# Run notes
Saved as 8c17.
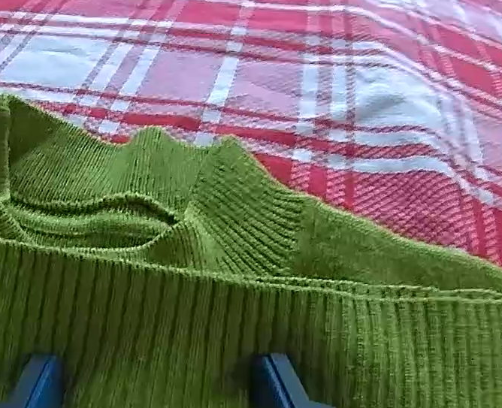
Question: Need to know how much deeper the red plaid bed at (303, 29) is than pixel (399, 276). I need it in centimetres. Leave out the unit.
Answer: 10.4

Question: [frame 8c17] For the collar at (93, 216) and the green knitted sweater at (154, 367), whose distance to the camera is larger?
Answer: collar

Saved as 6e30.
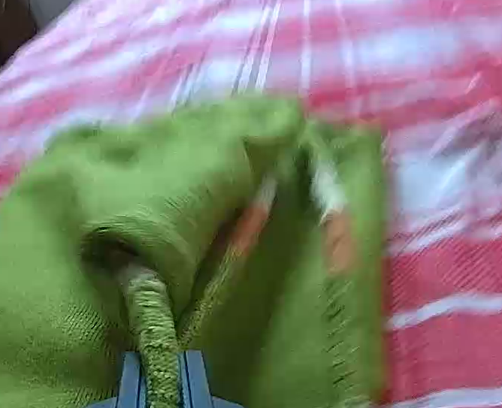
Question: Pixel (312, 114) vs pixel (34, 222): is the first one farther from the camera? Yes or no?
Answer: yes

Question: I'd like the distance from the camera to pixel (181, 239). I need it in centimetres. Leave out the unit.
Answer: 15.4

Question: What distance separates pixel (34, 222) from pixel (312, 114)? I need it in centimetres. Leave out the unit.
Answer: 19.2

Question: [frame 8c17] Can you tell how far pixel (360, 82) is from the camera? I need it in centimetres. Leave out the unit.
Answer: 21.1

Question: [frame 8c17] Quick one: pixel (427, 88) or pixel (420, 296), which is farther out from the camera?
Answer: pixel (427, 88)

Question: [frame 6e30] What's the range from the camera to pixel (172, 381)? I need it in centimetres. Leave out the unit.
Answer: 10.6

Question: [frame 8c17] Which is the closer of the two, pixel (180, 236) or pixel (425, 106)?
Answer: pixel (180, 236)

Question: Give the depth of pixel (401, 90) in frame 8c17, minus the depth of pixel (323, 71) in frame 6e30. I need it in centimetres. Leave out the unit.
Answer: -14.2

